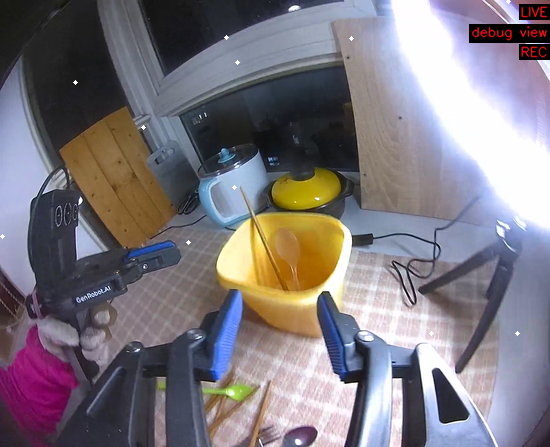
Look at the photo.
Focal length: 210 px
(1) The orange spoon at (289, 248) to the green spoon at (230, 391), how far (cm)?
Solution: 22.8 centimetres
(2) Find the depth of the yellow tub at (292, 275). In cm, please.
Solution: 30.9 centimetres
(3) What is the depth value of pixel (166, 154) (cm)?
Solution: 64.9 centimetres
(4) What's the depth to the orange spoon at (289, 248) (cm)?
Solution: 29.3 centimetres
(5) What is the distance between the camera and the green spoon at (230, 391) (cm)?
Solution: 24.1 centimetres
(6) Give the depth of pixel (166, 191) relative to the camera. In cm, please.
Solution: 67.9 centimetres
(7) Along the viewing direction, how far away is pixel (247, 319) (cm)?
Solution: 33.5 centimetres
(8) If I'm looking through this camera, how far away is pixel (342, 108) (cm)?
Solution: 42.2 centimetres
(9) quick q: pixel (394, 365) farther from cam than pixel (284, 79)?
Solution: no
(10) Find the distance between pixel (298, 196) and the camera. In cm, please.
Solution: 39.5 centimetres
